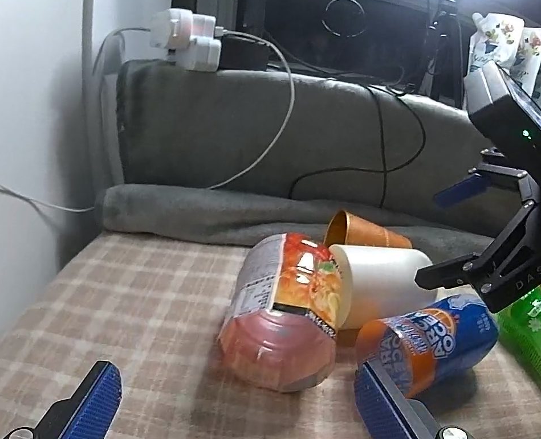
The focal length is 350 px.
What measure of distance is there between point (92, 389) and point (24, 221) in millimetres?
313

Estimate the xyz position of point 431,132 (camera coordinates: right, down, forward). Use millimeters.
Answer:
(189, -107, 375)

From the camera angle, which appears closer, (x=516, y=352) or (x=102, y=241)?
(x=516, y=352)

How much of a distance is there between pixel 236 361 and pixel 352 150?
0.900 ft

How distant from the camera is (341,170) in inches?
15.96

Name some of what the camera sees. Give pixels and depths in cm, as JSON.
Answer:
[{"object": "orange-red bottle", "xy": [285, 314], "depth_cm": 19.0}, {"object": "grey cushion", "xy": [302, 143], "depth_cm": 39.8}]

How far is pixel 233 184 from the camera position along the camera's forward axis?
0.427 meters

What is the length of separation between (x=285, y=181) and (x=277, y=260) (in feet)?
0.657

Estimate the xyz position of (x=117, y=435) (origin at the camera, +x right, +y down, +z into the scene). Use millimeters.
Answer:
(-92, 129, 169)

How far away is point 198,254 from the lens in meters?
0.370

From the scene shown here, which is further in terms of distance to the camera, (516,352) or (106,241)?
(106,241)

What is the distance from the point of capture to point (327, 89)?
1.217ft

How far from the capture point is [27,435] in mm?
57

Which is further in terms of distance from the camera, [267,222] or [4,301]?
[267,222]

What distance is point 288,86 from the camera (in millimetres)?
371

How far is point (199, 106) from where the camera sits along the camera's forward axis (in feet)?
1.275

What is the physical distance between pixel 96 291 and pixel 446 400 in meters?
0.322

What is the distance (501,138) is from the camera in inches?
6.01
